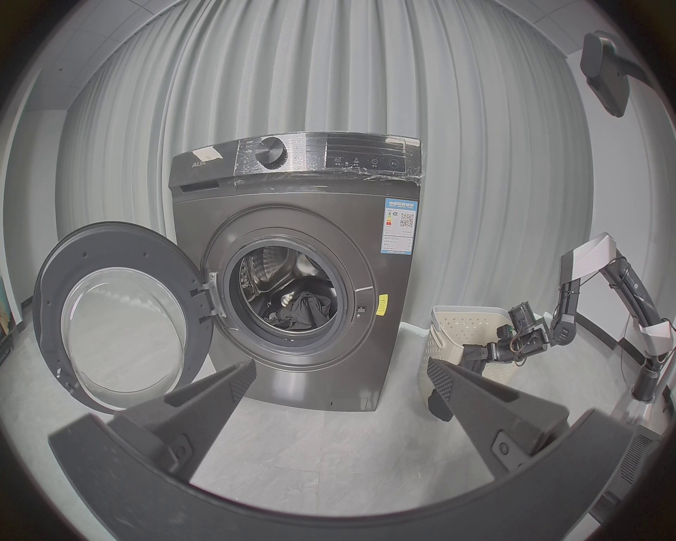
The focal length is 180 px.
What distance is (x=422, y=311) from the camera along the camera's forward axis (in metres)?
1.082

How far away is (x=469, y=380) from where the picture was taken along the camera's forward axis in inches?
2.38

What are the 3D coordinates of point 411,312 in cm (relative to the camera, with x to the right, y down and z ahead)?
(47.1, 28.1, 111.8)

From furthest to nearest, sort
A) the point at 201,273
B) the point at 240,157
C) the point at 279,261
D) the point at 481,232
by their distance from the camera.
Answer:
1. the point at 481,232
2. the point at 279,261
3. the point at 201,273
4. the point at 240,157

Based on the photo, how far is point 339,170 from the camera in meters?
0.316

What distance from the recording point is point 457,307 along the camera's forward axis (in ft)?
2.244

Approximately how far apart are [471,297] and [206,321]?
1.356 m

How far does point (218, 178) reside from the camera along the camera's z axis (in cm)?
32.8

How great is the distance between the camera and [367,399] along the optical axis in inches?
21.70

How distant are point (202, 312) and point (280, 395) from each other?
1.343 feet

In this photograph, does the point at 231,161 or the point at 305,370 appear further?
the point at 305,370

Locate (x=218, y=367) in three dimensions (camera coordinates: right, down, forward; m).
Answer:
(-0.435, 0.357, 0.545)

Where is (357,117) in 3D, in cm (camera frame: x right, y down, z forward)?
(9.2, -73.8, 72.5)

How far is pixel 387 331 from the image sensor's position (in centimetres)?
44.4

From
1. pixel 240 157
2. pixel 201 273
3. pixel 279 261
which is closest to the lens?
pixel 240 157

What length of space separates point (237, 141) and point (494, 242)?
129.7 cm

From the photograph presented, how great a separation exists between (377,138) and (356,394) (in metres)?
0.716

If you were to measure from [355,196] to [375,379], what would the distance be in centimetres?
51.9

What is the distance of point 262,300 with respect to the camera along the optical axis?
0.713m

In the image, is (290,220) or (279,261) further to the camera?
(279,261)

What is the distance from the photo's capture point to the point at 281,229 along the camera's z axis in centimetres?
38.2

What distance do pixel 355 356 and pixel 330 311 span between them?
21.8 cm

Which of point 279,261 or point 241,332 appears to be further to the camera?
point 279,261
